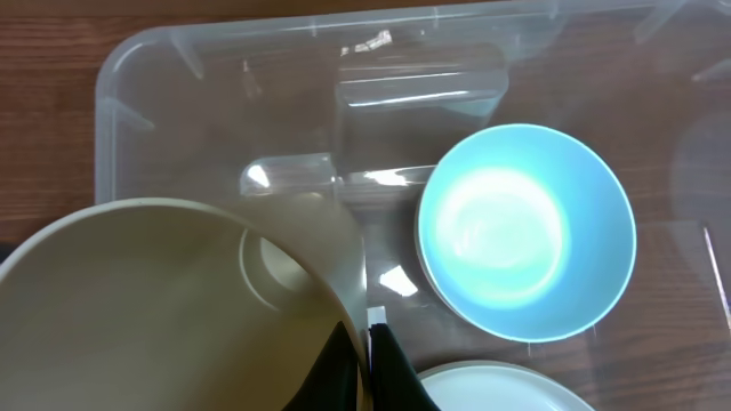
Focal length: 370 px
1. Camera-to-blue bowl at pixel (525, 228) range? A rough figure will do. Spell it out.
twenty-four centimetres
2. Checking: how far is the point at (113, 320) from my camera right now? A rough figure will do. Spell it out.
eleven centimetres
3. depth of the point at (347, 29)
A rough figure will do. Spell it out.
fifteen centimetres
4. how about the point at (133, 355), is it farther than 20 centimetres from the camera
no
